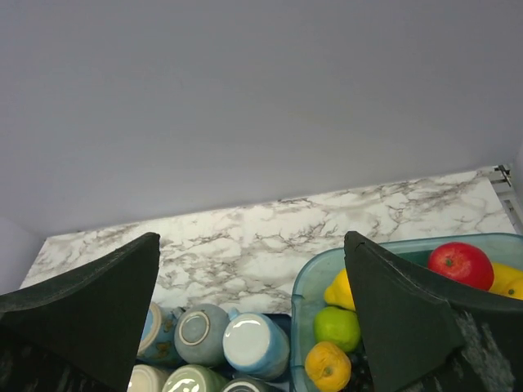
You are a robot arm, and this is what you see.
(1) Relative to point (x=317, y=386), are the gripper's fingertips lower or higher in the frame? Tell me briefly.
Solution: The gripper's fingertips are higher in the frame.
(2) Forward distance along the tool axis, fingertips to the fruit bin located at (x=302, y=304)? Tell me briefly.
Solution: I'd say 0.110 m.
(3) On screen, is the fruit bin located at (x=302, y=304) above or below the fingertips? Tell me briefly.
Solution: In the image, the fruit bin located at (x=302, y=304) is below the fingertips.
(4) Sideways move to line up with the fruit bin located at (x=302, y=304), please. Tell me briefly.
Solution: Roughly 0.067 m right.
